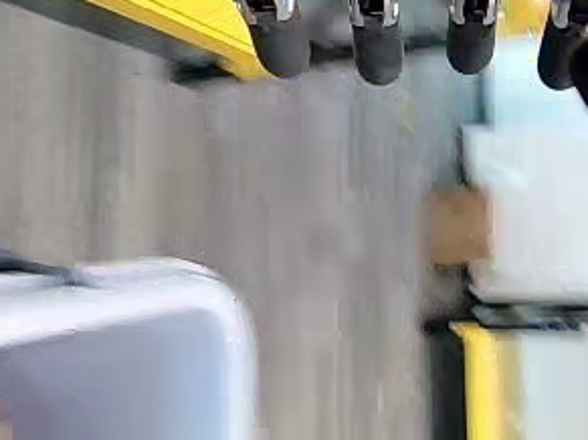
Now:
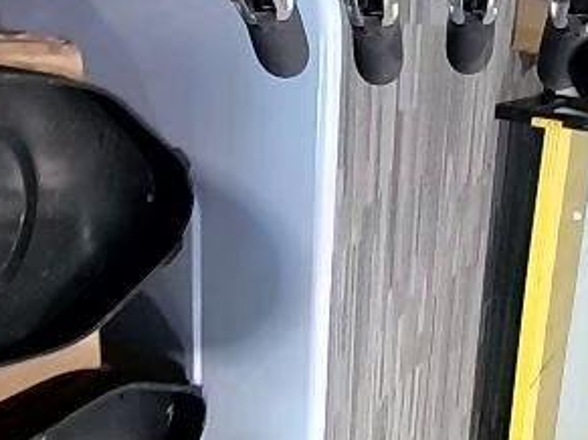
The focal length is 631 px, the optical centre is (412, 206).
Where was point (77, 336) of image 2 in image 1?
out of view
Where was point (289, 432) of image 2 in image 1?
out of view
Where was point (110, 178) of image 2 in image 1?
out of view
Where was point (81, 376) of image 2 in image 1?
out of view
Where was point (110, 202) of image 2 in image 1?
out of view
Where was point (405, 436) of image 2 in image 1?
out of view
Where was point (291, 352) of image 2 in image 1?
out of view
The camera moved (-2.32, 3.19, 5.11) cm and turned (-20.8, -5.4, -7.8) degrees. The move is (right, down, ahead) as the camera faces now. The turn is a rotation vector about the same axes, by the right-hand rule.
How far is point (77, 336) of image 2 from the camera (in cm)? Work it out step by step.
In image 1: out of view, so can't triangulate
Estimated depth: about 30.0 cm
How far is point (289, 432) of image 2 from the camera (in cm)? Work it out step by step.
In image 1: out of view, so can't triangulate
Estimated depth: about 39.1 cm
